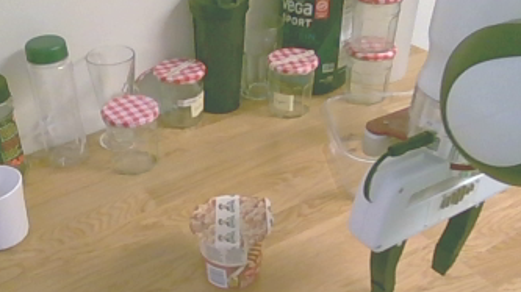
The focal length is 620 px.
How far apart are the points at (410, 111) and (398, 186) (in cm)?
7.4
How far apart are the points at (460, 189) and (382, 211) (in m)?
0.099
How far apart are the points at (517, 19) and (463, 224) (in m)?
0.235
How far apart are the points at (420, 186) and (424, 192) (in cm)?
1.7
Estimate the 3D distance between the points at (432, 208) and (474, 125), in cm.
18.2
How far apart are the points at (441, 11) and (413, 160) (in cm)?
11.7
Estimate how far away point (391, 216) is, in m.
0.508
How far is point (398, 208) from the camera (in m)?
0.507
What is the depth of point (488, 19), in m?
0.435
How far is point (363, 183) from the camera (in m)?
0.512
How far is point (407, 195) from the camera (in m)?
0.505
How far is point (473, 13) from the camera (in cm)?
43.9
